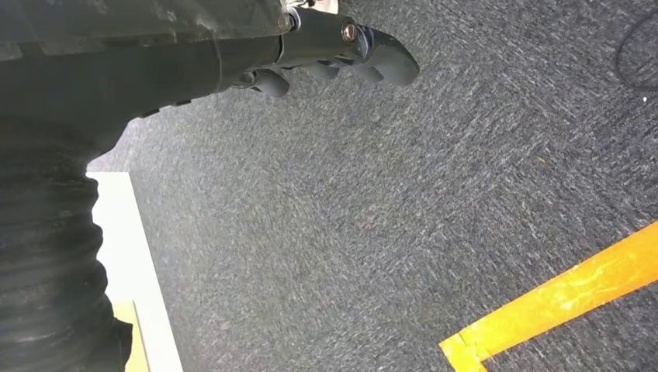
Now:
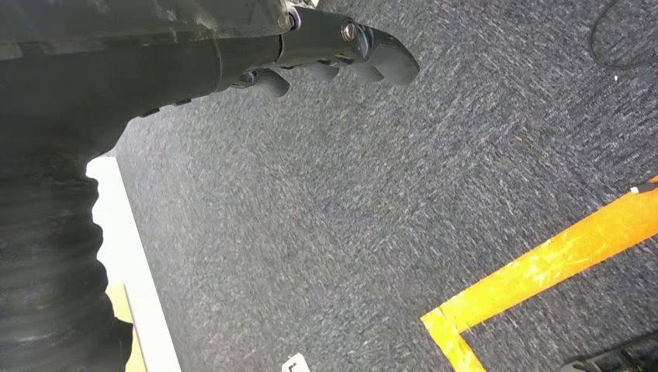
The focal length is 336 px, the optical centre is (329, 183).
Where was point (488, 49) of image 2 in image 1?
[508, 69]
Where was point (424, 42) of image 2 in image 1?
[441, 62]
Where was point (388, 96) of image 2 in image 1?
[404, 115]
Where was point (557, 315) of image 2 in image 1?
[587, 346]
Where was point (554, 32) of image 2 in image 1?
[577, 53]
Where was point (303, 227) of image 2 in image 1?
[315, 246]
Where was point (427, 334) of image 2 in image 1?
[446, 361]
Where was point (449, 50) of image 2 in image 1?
[467, 70]
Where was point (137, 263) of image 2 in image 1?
[147, 279]
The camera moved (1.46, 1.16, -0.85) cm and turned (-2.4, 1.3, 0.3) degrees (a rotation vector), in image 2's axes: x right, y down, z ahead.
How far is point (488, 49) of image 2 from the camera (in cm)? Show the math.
Same point in image 1: (508, 69)
Lens distortion: small
Corrected for the turn = (508, 69) rotated by (2.4, -1.3, -0.3) degrees = (500, 54)
Shift in x = 500 - 488 = 12 px
Pixels from centre = 500 - 329 = 171 px
Depth = (focal length * move right - pixels from centre * move ahead) / shift = (336 * 1.46 - 171 * (-0.85)) / 12 = (490.56 - (-145.35)) / 12 = 635.91 / 12 = 53.0 cm
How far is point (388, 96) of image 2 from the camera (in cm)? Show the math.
Same point in image 1: (404, 115)
Lens distortion: small
Corrected for the turn = (404, 115) rotated by (2.4, -1.3, -0.3) degrees = (396, 100)
Shift in x = 396 - 388 = 8 px, too small to triangulate
Estimated depth ~ 67.2 cm
